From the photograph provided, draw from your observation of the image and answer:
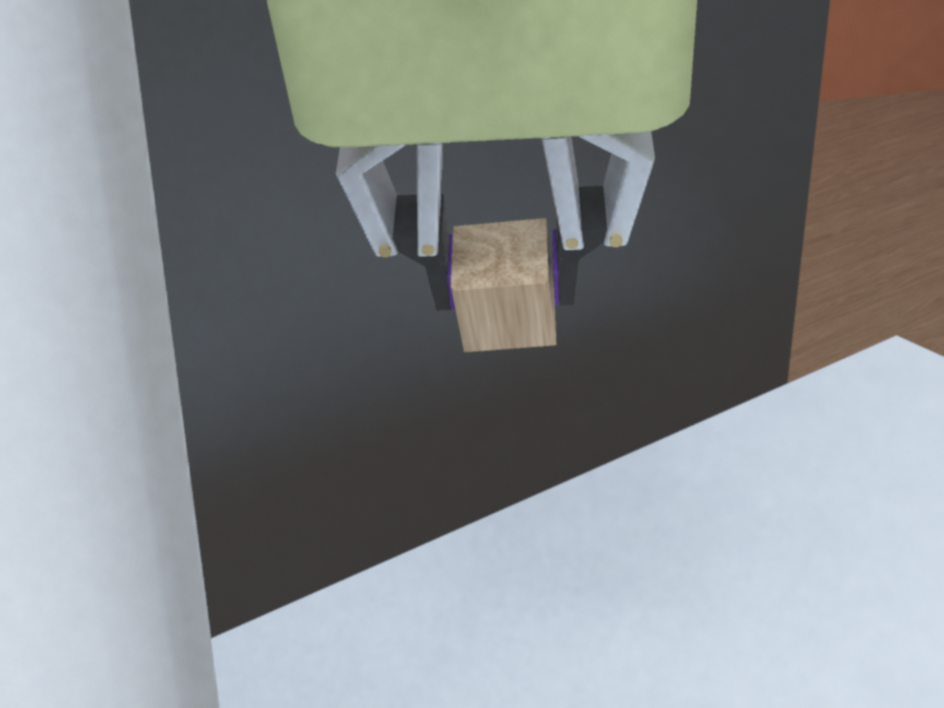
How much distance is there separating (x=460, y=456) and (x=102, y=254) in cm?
71.9

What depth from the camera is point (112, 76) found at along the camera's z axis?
130 mm

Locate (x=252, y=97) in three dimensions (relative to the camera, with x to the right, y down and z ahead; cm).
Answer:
(-12.1, -14.2, 64.6)

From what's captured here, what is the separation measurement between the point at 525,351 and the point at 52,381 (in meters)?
0.715

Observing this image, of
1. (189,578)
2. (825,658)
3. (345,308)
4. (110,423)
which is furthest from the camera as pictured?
(345,308)

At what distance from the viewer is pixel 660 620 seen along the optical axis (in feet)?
2.088

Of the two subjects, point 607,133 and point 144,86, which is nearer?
point 607,133

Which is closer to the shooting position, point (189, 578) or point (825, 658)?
point (189, 578)

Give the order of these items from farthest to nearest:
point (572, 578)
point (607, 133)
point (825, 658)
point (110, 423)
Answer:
1. point (572, 578)
2. point (825, 658)
3. point (607, 133)
4. point (110, 423)

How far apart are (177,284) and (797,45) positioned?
1.646 feet

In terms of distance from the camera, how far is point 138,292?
0.140 metres

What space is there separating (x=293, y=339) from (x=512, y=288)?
1.100 feet

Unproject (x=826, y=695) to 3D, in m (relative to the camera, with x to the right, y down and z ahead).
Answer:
(0.177, 0.171, 0.585)

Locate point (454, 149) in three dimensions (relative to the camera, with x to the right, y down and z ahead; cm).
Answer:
(-1.1, -12.9, 73.8)

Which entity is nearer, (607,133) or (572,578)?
(607,133)

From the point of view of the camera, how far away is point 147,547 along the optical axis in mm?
149

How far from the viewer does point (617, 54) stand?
13.20 inches

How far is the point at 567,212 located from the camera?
1.283 ft

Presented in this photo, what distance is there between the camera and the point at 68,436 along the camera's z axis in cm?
13.5

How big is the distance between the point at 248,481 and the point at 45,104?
0.641 m

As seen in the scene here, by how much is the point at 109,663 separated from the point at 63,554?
0.058 ft

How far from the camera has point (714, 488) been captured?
741 millimetres

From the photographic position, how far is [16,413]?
0.131 meters
